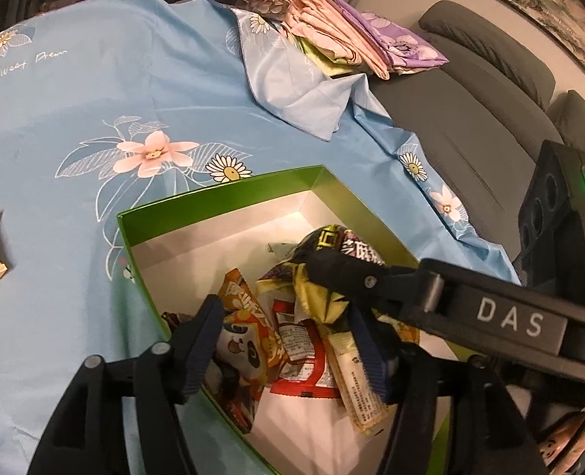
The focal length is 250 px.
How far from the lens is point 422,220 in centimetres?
38.3

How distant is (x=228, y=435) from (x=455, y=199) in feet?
1.89

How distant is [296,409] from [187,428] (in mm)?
81

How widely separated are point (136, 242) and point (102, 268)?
0.180 ft

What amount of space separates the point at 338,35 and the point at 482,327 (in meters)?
0.64

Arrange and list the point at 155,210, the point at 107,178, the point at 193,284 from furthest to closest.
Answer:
the point at 107,178, the point at 193,284, the point at 155,210

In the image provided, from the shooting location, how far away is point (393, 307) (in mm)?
80

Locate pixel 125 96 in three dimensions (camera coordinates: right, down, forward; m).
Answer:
(-0.286, -0.242, 0.304)

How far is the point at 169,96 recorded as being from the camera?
1.141 feet

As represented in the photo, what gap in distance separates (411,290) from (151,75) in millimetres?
498

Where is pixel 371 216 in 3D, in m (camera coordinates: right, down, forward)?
(0.075, -0.020, 0.228)

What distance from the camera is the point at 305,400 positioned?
0.16 m

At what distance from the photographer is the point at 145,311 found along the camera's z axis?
0.523 ft

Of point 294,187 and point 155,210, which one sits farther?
point 294,187

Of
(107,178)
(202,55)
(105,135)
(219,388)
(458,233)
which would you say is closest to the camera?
(219,388)

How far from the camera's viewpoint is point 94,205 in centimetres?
19.0

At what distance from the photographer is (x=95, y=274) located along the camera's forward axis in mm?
156

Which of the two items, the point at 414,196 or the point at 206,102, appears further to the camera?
the point at 414,196

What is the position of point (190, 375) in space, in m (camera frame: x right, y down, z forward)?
(-0.032, 0.043, 0.065)

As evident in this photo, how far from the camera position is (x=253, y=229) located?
0.25 m

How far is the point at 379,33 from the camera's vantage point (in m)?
0.48

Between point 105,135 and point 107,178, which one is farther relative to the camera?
point 105,135

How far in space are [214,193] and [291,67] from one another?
0.42 meters
